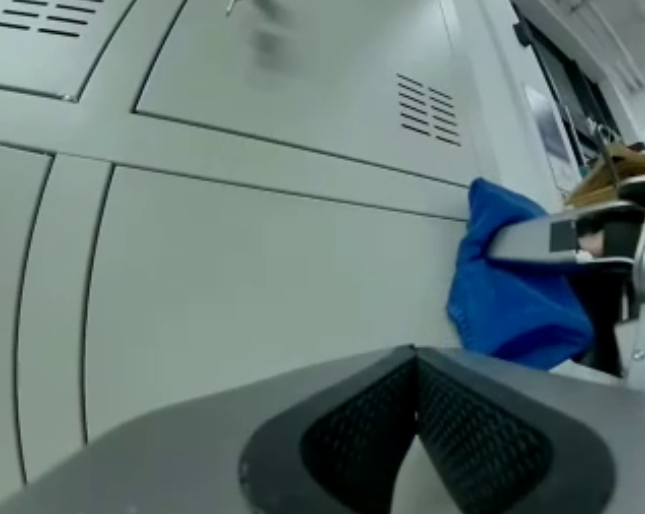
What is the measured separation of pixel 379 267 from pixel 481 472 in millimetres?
125

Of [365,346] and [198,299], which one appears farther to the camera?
[365,346]

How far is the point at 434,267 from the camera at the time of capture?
19.9 cm

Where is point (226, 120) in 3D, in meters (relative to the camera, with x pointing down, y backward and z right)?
(-0.074, -0.167, -0.057)

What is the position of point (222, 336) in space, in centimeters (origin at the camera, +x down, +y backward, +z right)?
(3.7, -14.8, -4.6)

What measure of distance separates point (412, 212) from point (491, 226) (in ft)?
0.18

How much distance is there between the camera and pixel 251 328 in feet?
0.50

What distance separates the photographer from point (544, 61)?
8.029 feet

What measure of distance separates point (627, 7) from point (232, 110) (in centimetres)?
584.1

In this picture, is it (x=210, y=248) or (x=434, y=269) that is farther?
(x=434, y=269)

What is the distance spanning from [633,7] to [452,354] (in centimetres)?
591.0

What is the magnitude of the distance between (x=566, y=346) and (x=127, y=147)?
0.26 m

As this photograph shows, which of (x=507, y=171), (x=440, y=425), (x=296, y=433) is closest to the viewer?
(x=296, y=433)

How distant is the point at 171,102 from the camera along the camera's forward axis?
0.515 feet

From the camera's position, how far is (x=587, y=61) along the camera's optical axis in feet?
9.78

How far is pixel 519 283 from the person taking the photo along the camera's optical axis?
0.17 metres

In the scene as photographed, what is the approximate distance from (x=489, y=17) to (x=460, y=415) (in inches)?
87.30

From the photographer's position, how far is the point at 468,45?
115.8 cm

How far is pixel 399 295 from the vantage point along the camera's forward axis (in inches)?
7.29

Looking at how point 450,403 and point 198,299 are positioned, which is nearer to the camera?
point 450,403

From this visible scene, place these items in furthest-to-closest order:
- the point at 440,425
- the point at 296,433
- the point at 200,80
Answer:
the point at 200,80
the point at 440,425
the point at 296,433

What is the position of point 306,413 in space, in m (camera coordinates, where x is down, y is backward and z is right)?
(0.039, -0.076, -0.005)

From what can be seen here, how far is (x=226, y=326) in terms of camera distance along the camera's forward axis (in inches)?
5.87
